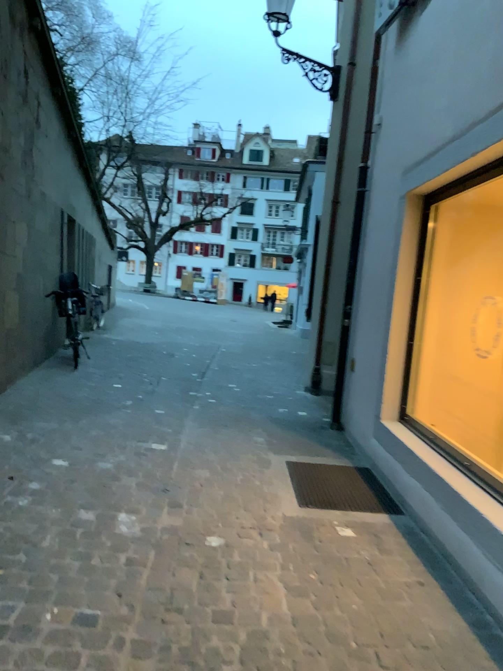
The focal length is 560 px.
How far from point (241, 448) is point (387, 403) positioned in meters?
1.18

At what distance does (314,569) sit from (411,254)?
241 centimetres

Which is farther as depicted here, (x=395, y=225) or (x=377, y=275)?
(x=377, y=275)

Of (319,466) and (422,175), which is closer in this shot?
(422,175)

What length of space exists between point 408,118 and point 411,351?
5.51 feet

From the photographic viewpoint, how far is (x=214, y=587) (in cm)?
233

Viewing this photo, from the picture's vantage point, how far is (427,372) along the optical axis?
13.6ft

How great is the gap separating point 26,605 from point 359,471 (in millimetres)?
2594

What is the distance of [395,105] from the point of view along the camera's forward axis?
434cm

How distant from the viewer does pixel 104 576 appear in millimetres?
2316

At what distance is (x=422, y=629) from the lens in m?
2.15

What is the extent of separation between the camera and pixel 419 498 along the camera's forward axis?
3123mm

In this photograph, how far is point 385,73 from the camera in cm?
465

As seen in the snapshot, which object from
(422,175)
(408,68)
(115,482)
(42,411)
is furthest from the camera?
(42,411)

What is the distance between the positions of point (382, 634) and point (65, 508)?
1689 millimetres

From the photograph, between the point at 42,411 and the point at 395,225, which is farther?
the point at 42,411

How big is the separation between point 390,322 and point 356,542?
70.6 inches

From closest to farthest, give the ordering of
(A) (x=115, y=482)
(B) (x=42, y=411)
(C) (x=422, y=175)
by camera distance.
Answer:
1. (A) (x=115, y=482)
2. (C) (x=422, y=175)
3. (B) (x=42, y=411)

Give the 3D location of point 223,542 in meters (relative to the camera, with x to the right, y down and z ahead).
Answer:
(-0.14, 1.05, 2.73)

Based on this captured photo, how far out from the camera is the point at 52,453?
12.2 ft

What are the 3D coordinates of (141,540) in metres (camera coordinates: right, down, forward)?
(-0.52, 1.01, 2.67)

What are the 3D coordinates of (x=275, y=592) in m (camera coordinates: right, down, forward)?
(0.10, 1.10, 2.33)

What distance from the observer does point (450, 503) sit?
2.78 meters
